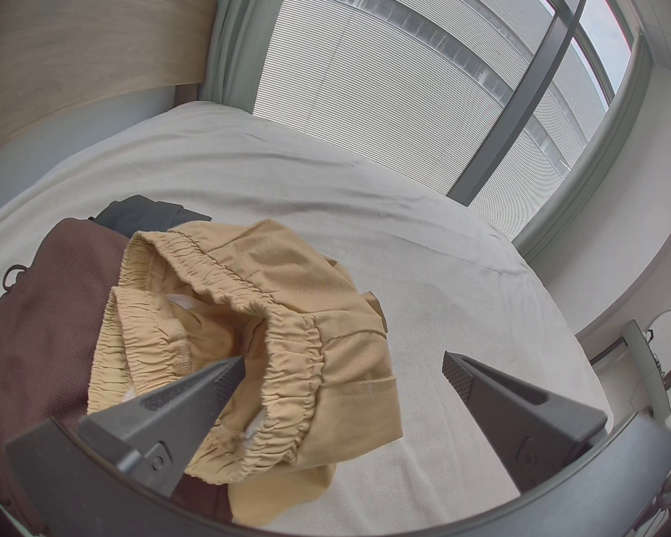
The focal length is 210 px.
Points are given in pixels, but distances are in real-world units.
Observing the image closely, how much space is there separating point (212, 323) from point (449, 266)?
0.522 m

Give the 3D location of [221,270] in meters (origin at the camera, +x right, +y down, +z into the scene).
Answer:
(-0.080, 0.003, 0.138)

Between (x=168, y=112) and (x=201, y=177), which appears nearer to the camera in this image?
(x=201, y=177)

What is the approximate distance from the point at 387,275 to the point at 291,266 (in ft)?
0.809

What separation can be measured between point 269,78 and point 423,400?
1272 mm

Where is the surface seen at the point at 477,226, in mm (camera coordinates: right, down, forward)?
(728, -204, 946)

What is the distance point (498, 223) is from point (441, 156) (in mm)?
747

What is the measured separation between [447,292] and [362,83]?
1048 millimetres

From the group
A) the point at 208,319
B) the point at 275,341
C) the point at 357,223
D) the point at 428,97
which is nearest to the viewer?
the point at 275,341

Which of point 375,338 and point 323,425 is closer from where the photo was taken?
point 323,425

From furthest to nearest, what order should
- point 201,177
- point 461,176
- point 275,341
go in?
point 461,176 → point 201,177 → point 275,341

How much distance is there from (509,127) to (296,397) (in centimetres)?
158.7

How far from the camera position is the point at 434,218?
70.9 cm

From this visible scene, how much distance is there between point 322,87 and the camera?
82.0 cm

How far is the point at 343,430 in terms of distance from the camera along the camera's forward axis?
0.310ft

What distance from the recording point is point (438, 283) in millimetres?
425

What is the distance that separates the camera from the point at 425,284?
40.1 cm

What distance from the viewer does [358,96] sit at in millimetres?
863

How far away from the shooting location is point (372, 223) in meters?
0.480

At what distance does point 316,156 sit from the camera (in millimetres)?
660

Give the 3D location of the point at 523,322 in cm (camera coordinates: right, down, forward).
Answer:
(53.9, 16.7, 47.7)

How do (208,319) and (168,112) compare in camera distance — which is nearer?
(208,319)

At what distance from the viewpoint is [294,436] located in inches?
3.17
